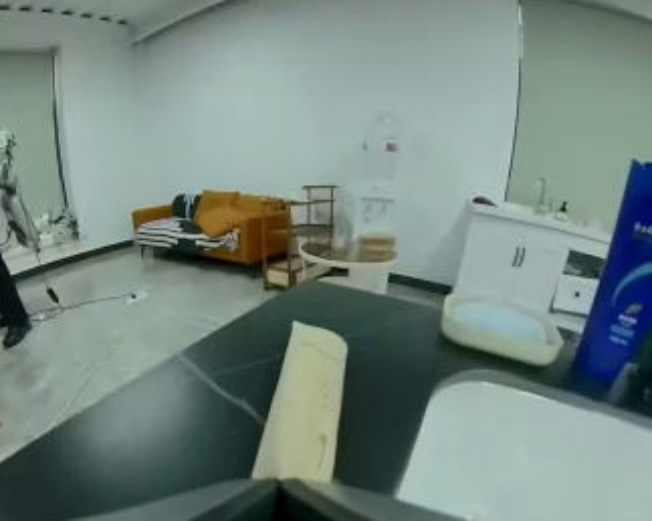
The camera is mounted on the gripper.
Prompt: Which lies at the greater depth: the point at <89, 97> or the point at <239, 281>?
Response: The point at <89, 97>.

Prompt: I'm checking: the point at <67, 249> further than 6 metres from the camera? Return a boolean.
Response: False

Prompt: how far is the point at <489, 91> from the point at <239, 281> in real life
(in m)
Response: 2.54 metres.

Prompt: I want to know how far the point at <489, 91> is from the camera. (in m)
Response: 2.21 metres.

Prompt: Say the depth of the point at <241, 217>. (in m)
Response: 2.71 metres.

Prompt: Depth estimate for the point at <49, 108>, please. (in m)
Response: 2.69 metres.

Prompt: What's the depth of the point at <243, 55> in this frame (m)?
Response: 2.94 metres.

